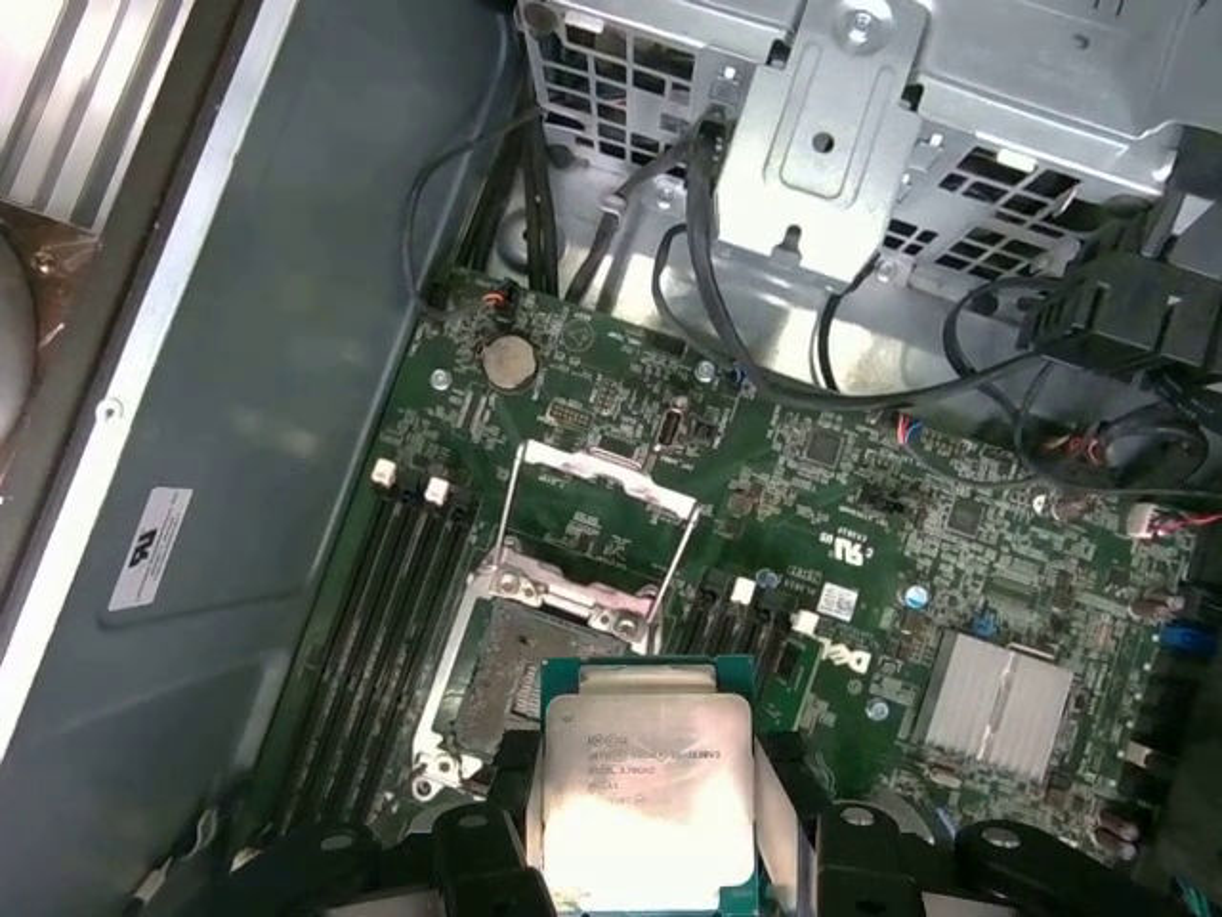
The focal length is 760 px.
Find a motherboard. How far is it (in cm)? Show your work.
Position in the image: (579, 488)
Edges: (337, 546), (1125, 790)
Size in the image = sqrt((1125 - 337)^2 + (790 - 546)^2) = 825 px
Actual size ≈ 30.4 cm
Depth = focal length * actual size / size in the image = 760 * 30.4 / 825 = 28.0 cm
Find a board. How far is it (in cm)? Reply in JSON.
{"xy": [821, 511], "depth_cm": 28.4}
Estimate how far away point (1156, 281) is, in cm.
21.1
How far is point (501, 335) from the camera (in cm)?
29.1
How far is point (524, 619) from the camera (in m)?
0.279
